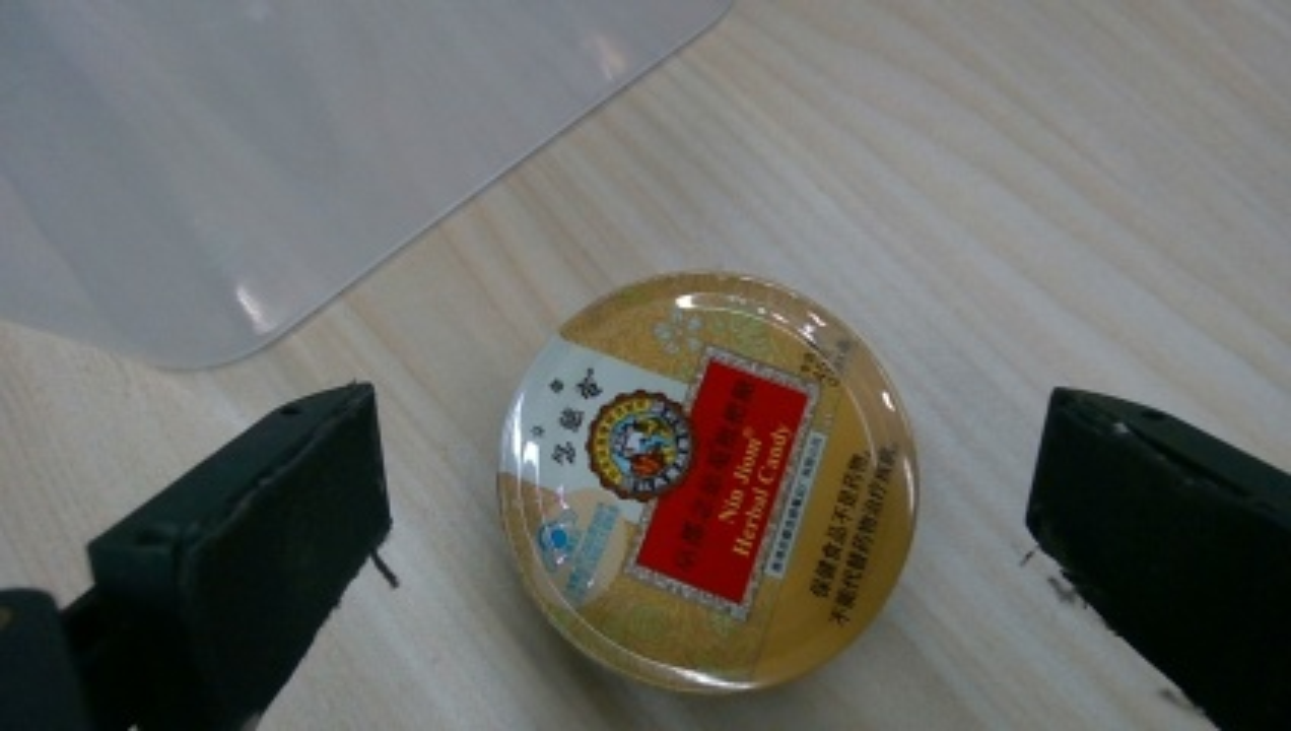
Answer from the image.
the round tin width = 69mm
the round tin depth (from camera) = 109mm
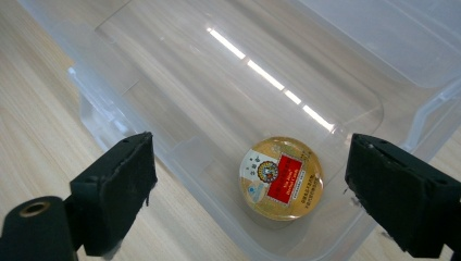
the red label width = 15mm
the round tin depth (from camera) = 195mm
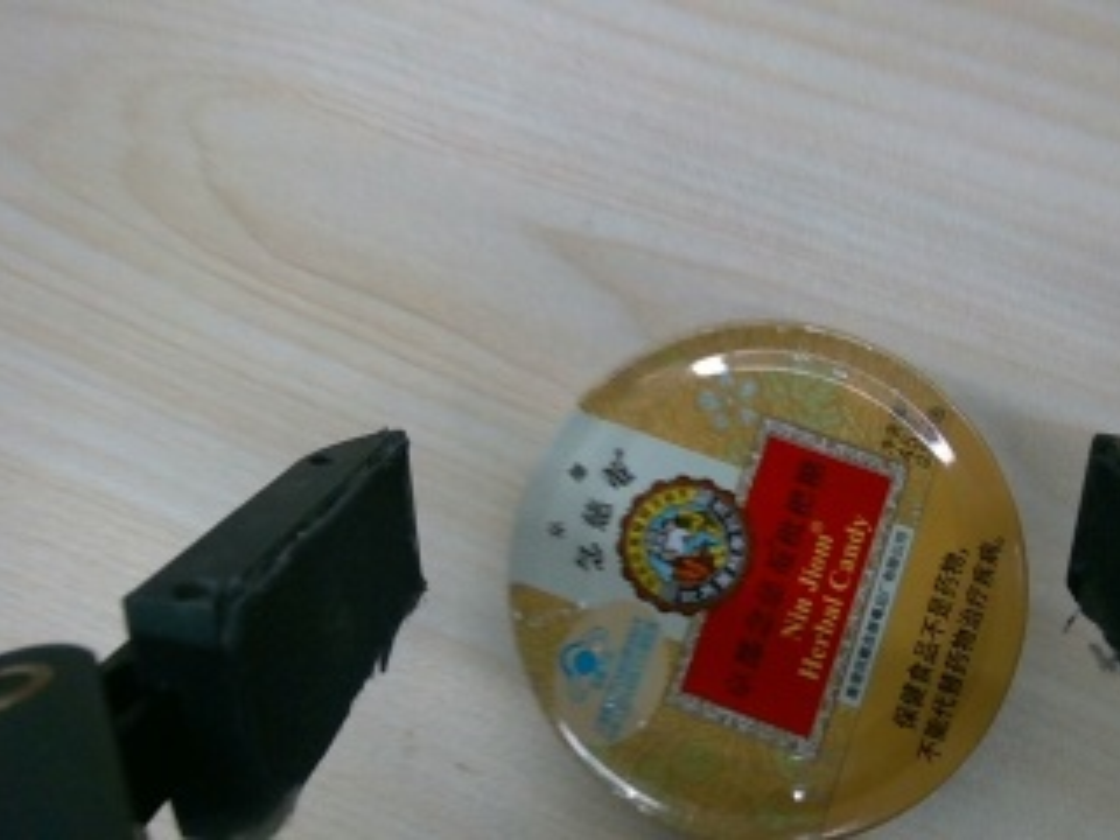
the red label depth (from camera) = 101mm
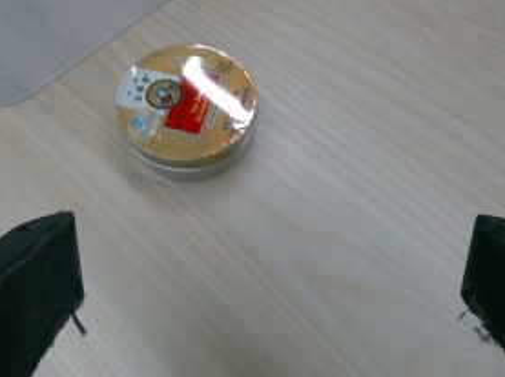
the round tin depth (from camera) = 198mm
